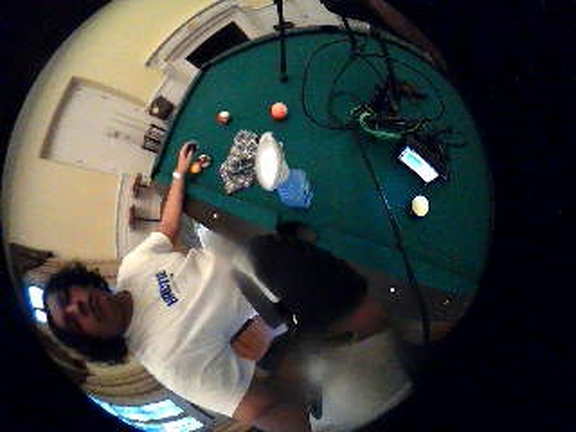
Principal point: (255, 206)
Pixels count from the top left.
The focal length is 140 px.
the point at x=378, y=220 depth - 266 millimetres
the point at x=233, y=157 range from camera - 446 millimetres
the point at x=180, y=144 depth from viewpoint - 831 millimetres
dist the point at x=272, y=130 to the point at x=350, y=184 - 315 millimetres
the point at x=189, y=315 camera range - 322 millimetres
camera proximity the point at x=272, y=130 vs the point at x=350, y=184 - The point at x=350, y=184
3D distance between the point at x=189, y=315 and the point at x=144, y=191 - 2792 millimetres
